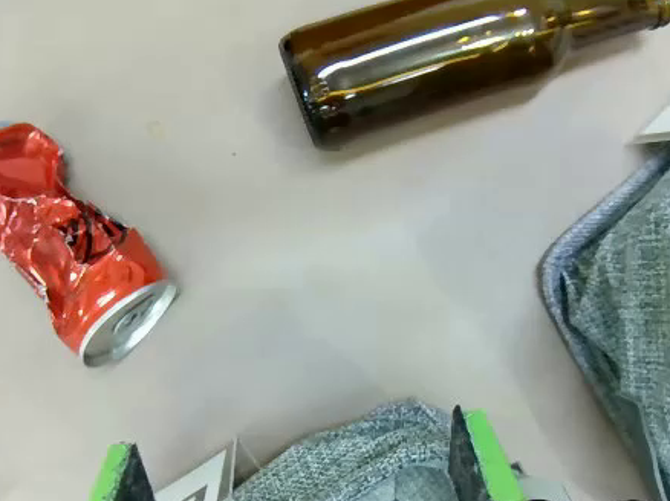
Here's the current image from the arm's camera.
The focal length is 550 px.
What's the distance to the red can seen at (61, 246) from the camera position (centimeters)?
21.1
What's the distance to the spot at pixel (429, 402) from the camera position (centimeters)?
23.4
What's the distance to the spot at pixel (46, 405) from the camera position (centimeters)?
23.9
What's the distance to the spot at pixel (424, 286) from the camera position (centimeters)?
24.2
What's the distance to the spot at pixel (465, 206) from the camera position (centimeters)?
24.7
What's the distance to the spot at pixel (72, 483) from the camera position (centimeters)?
23.2
